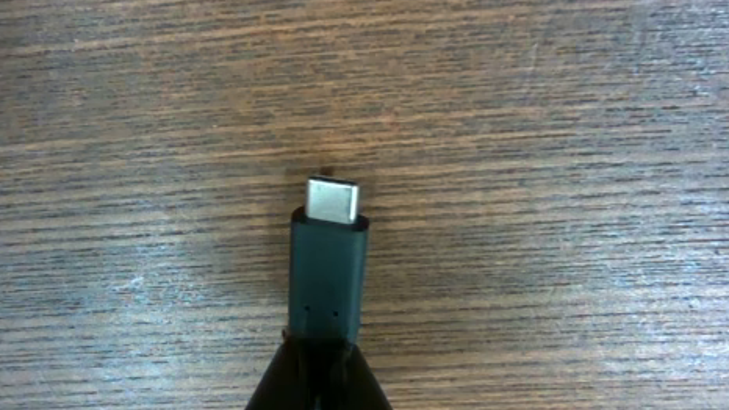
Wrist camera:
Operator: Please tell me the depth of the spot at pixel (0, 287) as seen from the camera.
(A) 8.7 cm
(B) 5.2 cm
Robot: A
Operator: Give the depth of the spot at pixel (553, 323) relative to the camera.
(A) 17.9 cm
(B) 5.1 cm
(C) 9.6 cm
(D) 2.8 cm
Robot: C
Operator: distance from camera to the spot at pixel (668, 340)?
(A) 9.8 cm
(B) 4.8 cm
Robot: A
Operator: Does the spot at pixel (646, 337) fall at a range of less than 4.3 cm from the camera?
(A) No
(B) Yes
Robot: A
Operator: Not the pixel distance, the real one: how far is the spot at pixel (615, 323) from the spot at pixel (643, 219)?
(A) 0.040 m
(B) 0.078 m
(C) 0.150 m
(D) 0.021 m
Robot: D
